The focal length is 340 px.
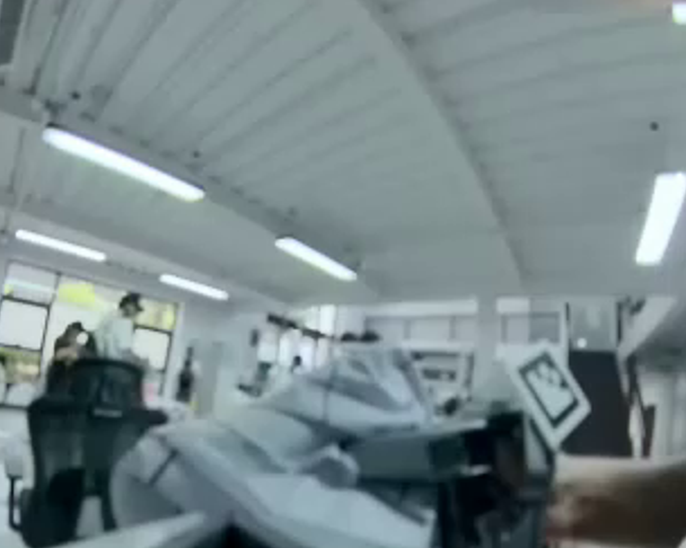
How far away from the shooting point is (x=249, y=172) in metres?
2.833

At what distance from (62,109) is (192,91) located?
100.5cm

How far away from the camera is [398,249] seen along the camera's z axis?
4121 millimetres

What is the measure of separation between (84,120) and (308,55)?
163.4 centimetres

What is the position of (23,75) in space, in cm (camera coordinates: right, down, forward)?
(-188.6, -146.3, 149.3)

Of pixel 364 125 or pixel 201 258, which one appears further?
pixel 201 258

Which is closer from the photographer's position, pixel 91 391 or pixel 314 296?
pixel 91 391

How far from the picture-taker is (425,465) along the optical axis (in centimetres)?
19.0

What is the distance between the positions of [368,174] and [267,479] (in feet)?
9.384

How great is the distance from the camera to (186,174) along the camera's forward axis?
2669mm

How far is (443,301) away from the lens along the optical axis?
4630 mm

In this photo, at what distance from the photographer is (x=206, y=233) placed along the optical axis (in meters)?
3.961

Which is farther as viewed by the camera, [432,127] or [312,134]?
[312,134]

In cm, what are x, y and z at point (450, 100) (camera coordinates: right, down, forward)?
(66.3, -102.0, 205.6)

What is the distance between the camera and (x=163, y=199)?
3193mm

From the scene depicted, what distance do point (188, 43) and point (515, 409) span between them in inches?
85.73

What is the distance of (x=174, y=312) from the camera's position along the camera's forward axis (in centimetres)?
407.8

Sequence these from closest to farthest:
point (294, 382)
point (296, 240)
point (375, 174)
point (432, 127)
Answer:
1. point (294, 382)
2. point (432, 127)
3. point (375, 174)
4. point (296, 240)

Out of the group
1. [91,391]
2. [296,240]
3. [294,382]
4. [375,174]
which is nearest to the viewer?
[294,382]

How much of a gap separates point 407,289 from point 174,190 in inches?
134.66

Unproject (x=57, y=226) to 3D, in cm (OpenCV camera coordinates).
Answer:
(-326.4, -74.1, 313.1)

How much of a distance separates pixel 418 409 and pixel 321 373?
77mm

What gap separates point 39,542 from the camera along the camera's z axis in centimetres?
60.6
